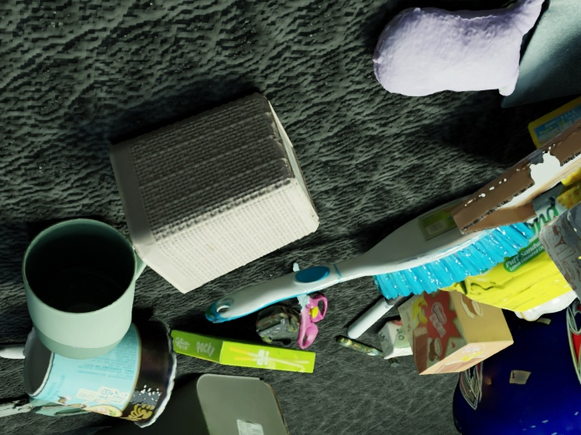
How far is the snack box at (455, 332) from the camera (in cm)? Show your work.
Opposite edges: (409, 343), (502, 311)
True size across the line of sight ≈ 11.9 cm
Size in the image = √((502 - 409)² + (343 - 311)²) = 98 px
Focal length ≈ 770 px
Distance = focal length × true size / size in the image = 770 × 11.9 / 98 = 93.5 cm
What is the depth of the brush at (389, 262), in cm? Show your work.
Opposite edges: (206, 315), (531, 231)
True size across the line of sight ≈ 32.5 cm
Size in the image = √((531 - 206)² + (315 - 231)²) = 336 px
Distance = focal length × true size / size in the image = 770 × 32.5 / 336 = 74.5 cm
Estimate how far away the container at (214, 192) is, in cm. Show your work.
Opposite edges: (128, 230), (299, 166)
True size across the line of sight ≈ 12.5 cm
Size in the image = √((299 - 128)² + (230 - 166)²) = 183 px
Distance = focal length × true size / size in the image = 770 × 12.5 / 183 = 52.6 cm
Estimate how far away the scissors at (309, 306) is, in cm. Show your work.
Opposite edges: (297, 262), (302, 349)
True size across the line of sight ≈ 9.2 cm
Size in the image = √((302 - 297)² + (349 - 262)²) = 87 px
Distance = focal length × true size / size in the image = 770 × 9.2 / 87 = 81.4 cm
